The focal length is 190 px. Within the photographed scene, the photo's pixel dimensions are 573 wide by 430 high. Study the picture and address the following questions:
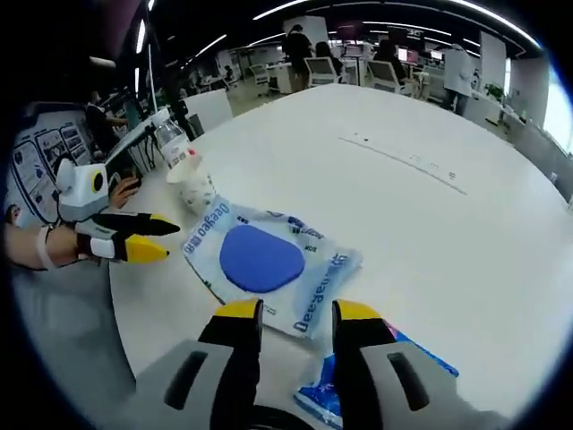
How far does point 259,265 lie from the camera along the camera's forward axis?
200 millimetres

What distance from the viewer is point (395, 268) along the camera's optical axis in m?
0.183

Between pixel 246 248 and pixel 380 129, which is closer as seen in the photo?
pixel 246 248

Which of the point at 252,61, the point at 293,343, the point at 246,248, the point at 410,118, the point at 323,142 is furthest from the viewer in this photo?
the point at 252,61

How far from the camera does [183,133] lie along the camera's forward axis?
0.831ft

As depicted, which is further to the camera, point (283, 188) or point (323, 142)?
point (323, 142)

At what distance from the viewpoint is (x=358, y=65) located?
8.082 feet

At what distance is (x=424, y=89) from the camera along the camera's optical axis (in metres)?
1.758

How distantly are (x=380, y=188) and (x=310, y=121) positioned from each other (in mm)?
313

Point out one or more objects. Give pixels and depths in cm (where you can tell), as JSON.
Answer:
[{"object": "small colourful blue packet", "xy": [320, 396]}, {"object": "clear water bottle", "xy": [170, 139]}, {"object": "paper cup", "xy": [195, 184], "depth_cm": 24.0}]

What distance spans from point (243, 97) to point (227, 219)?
5.032 metres

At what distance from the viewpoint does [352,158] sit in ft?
1.067

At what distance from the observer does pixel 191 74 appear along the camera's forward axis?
3489 millimetres

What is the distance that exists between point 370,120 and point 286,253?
43.9 cm

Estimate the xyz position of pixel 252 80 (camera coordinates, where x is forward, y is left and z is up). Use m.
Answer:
(4.039, 1.189, 3.757)

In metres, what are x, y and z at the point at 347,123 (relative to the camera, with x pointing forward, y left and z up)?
(0.435, -0.136, 0.247)

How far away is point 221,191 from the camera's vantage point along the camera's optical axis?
32.0 centimetres

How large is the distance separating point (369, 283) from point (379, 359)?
13.7cm
